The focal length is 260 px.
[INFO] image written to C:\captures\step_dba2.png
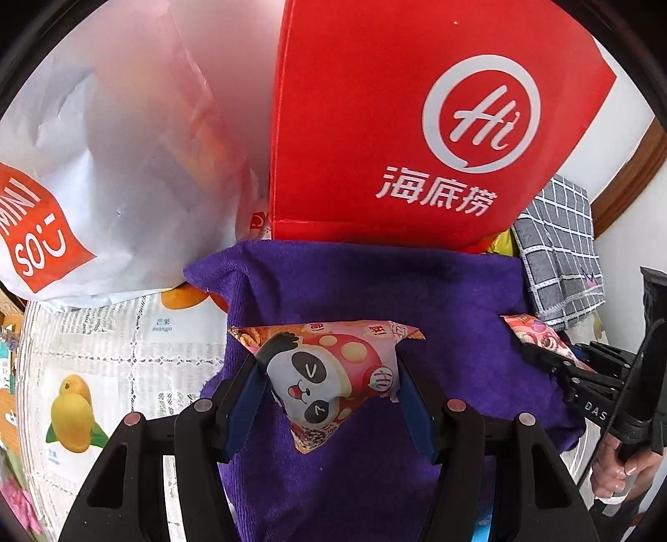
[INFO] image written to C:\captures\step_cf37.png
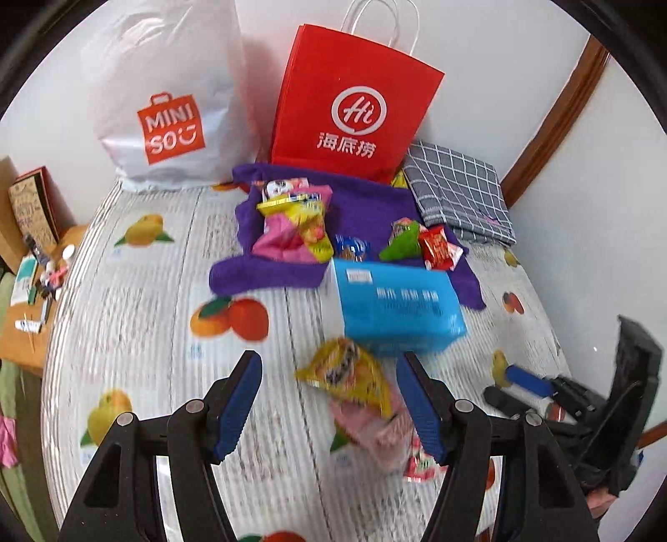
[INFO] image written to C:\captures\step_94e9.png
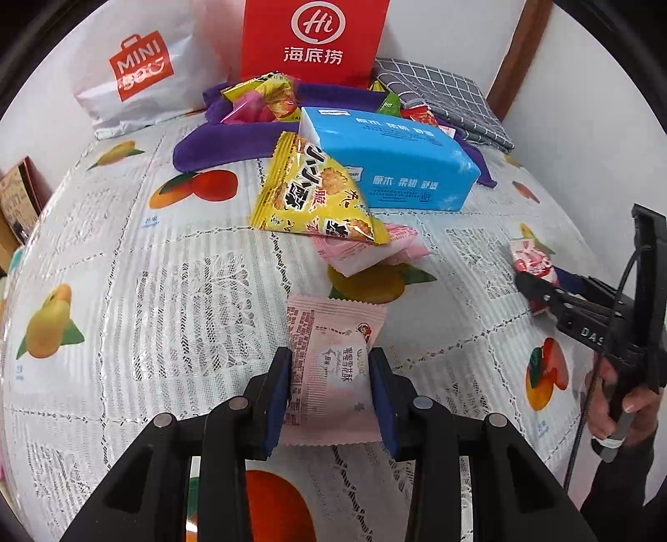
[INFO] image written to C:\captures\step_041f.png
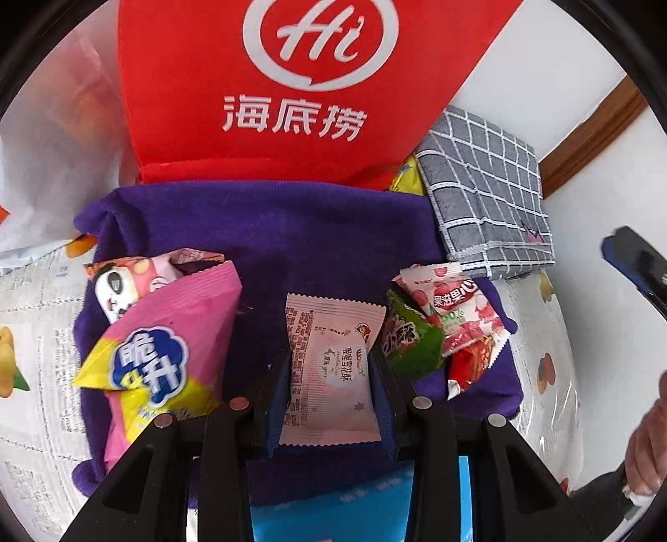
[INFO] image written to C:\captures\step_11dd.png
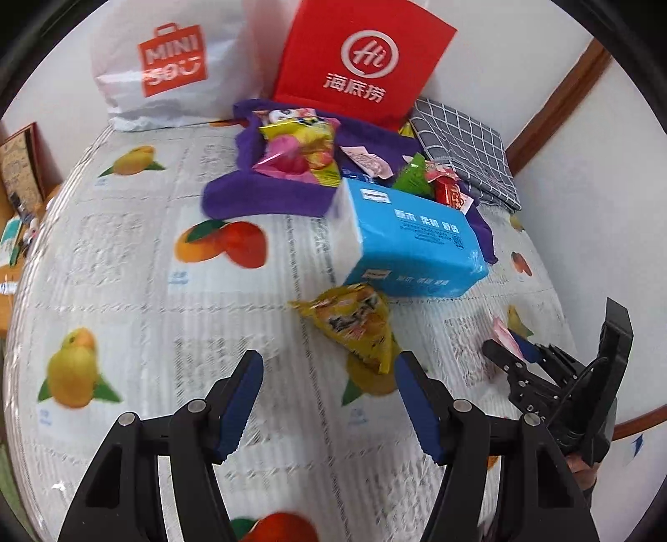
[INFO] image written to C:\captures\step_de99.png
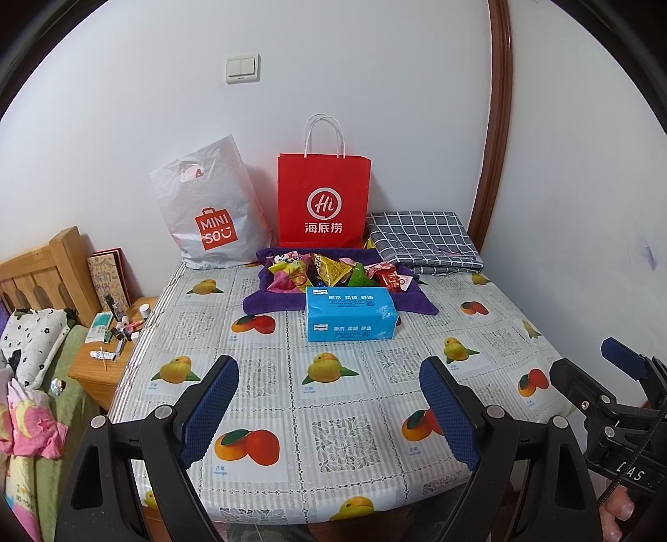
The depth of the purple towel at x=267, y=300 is forty-eight centimetres.
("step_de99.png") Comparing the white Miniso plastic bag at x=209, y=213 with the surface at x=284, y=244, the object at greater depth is the surface at x=284, y=244.
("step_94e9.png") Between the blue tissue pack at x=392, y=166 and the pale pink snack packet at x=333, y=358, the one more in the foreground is the pale pink snack packet.
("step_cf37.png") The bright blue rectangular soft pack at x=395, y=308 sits twenty-four centimetres from the camera.
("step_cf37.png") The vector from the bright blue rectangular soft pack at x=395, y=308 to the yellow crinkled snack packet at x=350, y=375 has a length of eight centimetres.
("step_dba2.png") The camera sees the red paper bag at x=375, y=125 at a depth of eleven centimetres.
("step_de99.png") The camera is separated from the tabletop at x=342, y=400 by thirty-four centimetres.
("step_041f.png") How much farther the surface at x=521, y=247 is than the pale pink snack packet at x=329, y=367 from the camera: fifteen centimetres.
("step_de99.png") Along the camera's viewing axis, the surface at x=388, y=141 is sixty-three centimetres out.
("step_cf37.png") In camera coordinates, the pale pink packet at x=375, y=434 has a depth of nineteen centimetres.
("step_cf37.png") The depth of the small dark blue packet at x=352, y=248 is thirty-three centimetres.
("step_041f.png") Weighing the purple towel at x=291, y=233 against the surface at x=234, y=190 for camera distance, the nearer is the surface at x=234, y=190.
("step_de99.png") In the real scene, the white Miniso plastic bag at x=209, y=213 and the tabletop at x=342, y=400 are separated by forty-nine centimetres, point to point.
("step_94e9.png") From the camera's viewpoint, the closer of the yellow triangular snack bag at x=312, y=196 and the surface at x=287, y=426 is the surface at x=287, y=426.
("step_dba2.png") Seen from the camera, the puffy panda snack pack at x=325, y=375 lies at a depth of ten centimetres.
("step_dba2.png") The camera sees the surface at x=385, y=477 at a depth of fourteen centimetres.
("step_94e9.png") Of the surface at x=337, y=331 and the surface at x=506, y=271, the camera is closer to the surface at x=337, y=331.
